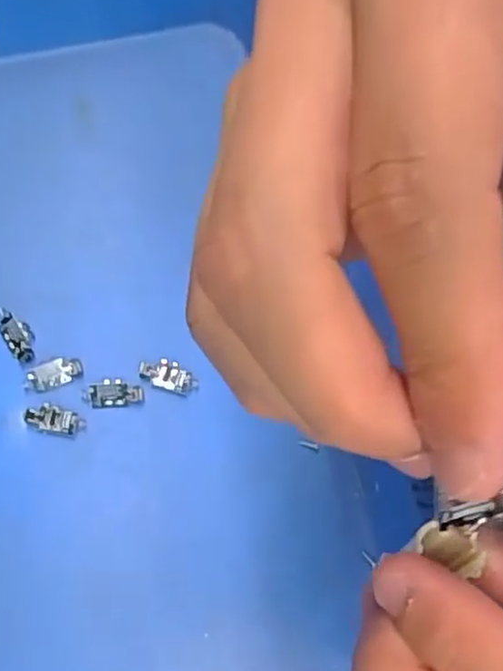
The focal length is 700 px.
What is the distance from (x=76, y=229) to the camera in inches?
14.10

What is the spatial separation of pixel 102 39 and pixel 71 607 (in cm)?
28.8

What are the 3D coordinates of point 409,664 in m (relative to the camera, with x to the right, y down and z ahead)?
(0.030, 0.061, 0.122)

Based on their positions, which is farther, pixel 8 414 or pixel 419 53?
pixel 8 414

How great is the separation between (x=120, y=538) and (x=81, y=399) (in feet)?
0.215

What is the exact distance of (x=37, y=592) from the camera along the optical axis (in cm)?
28.8

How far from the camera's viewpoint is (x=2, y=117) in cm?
38.5

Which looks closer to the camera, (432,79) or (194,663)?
(432,79)

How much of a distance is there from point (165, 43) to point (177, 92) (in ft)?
0.090

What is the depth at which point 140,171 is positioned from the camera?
0.377 metres

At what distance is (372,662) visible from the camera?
4.89 inches

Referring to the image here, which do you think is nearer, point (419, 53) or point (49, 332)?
point (419, 53)

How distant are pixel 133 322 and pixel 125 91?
130 millimetres

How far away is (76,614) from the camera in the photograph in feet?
0.939

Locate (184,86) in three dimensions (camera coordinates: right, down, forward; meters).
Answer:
(-0.035, -0.123, 0.397)

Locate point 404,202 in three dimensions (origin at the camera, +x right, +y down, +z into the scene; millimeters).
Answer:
(20, -17, 101)

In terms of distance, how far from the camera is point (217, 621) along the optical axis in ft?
0.956

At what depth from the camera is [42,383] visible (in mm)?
320

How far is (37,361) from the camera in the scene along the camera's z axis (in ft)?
1.065

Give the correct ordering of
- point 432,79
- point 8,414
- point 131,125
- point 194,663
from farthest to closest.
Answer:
point 131,125
point 8,414
point 194,663
point 432,79

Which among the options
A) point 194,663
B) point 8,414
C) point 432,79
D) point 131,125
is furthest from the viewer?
point 131,125

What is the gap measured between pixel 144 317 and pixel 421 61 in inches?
9.71
